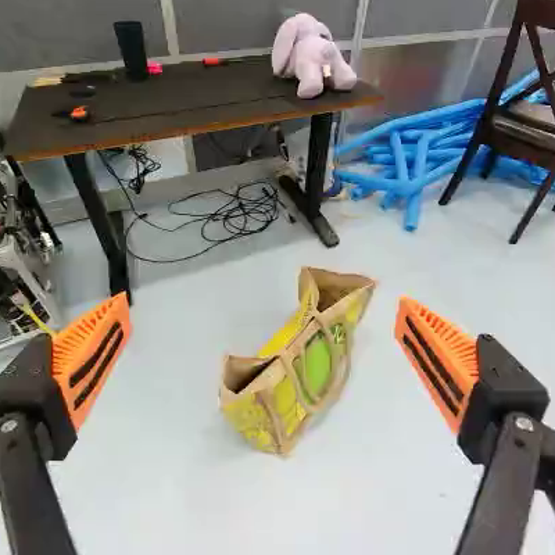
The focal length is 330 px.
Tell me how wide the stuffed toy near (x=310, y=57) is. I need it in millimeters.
206
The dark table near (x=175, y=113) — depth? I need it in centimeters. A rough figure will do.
91
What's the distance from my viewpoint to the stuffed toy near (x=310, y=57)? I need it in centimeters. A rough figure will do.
98
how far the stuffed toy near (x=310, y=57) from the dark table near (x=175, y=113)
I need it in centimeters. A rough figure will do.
43
